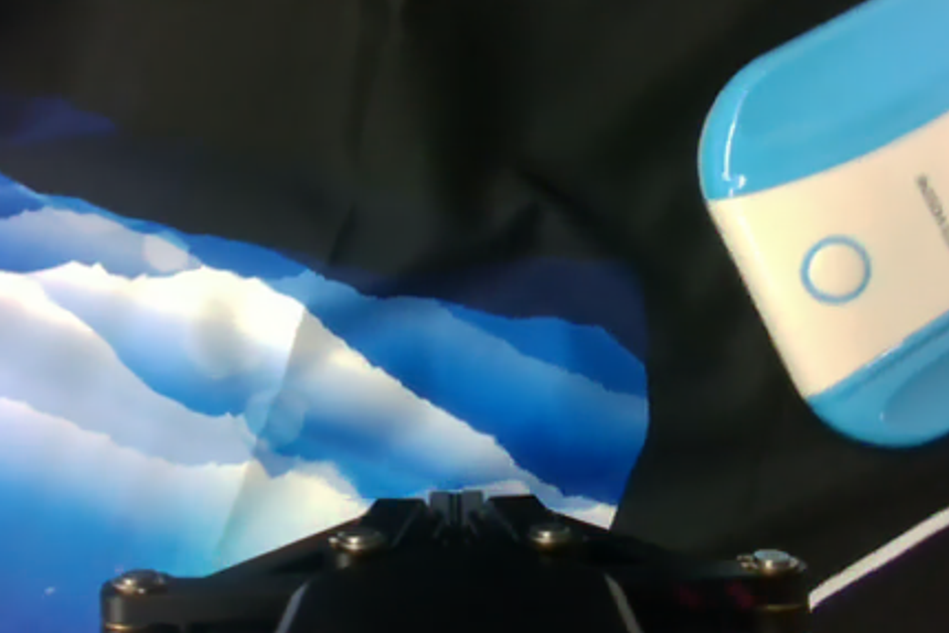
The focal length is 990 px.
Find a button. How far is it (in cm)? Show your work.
Pixel: (839, 270)
Opposite edges: (811, 294), (859, 246)
Apparent size = sqrt((859 - 811)**2 + (294 - 246)**2) = 68 px
Physical size ~ 2.7 cm
Distance from the camera = focal length * physical size / apparent size = 990 * 2.7 / 68 = 39.3 cm
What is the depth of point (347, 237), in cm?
40.3
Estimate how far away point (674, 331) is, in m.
0.422
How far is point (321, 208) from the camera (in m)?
0.402
